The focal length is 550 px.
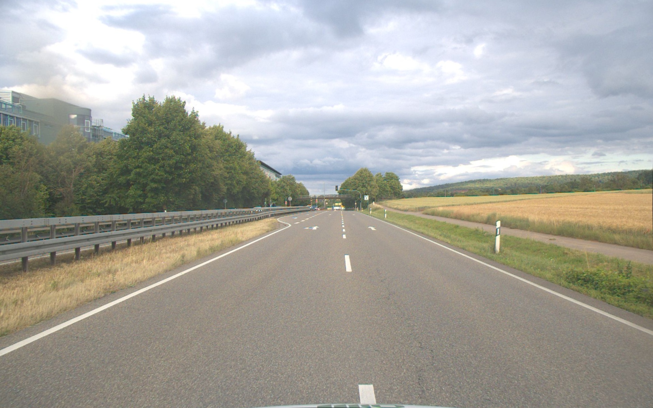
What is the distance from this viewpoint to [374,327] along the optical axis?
6.74m

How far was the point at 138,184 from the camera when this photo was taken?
58.5 m

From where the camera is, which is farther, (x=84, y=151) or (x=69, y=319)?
(x=84, y=151)

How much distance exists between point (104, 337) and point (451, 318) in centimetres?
436

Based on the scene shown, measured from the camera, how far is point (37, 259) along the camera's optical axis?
48.1ft

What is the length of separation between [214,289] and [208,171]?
6091 cm

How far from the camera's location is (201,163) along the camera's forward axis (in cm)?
6148

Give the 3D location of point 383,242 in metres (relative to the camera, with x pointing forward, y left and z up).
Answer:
(20.99, -1.99, -1.54)

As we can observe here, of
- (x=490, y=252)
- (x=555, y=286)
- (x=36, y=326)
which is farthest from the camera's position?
(x=490, y=252)

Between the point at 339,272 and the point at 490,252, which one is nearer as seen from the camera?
the point at 339,272

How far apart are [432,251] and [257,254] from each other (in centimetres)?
569

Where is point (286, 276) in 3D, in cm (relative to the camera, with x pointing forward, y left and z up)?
(1133, 94, -149)

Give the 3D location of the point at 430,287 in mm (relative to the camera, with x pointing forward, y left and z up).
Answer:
(10058, -1811, -1515)

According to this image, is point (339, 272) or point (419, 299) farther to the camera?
point (339, 272)

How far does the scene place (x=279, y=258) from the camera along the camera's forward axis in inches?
592

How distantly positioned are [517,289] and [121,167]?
180 ft

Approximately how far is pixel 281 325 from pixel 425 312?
84.0 inches

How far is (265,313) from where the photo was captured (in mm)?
7564

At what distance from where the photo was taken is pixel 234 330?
21.7ft

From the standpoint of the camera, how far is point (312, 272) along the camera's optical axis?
1217 centimetres

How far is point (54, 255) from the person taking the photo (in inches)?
562

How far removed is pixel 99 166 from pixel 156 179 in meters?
15.8

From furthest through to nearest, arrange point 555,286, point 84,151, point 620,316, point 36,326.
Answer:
point 84,151, point 555,286, point 620,316, point 36,326
